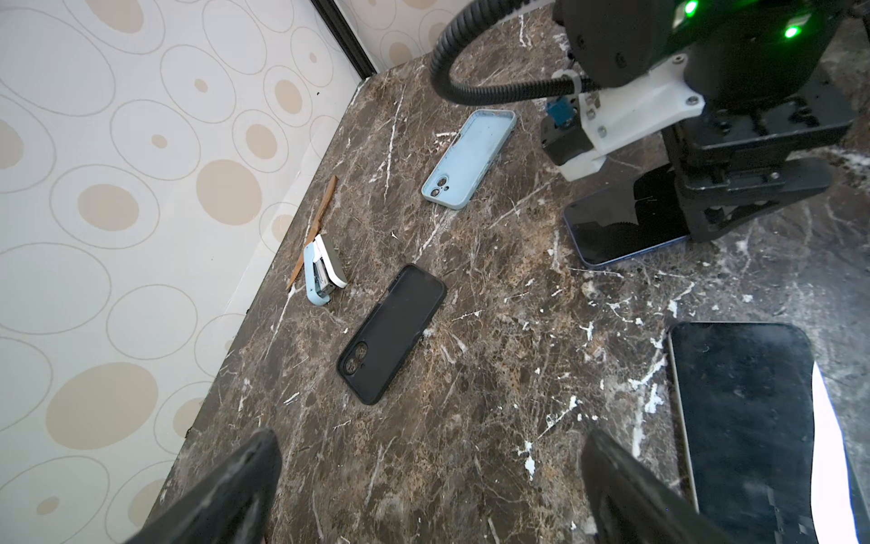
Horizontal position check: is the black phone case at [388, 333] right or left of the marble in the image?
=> left
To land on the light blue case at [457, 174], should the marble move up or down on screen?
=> up
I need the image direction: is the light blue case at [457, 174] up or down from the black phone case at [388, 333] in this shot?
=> up
